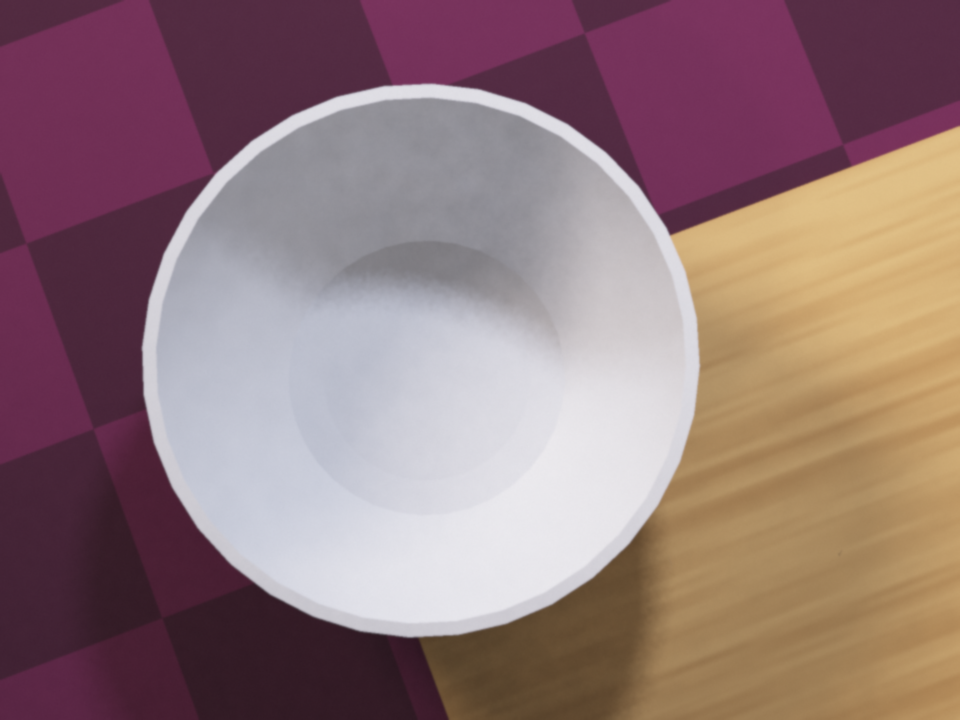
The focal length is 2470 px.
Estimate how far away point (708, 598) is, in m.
0.584
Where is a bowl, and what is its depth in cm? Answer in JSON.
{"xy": [420, 360], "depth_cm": 58.9}
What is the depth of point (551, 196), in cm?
57.5
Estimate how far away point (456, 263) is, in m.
0.591
